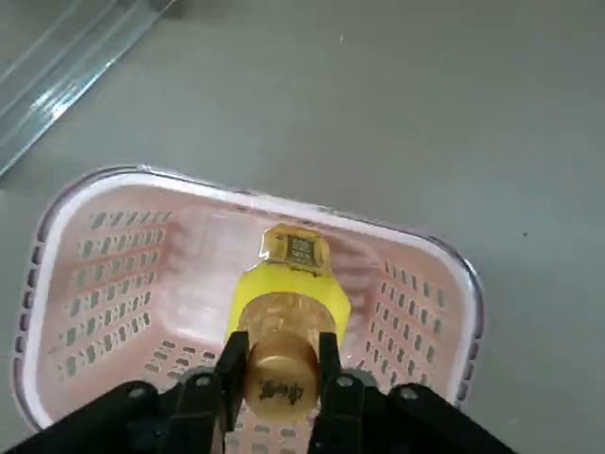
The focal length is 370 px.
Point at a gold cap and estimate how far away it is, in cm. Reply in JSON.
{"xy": [282, 371], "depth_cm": 13.4}
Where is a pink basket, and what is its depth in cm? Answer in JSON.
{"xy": [144, 250], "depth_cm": 35.1}
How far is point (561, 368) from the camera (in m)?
0.439
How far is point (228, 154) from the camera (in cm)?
39.9
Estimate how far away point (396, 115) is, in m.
0.403
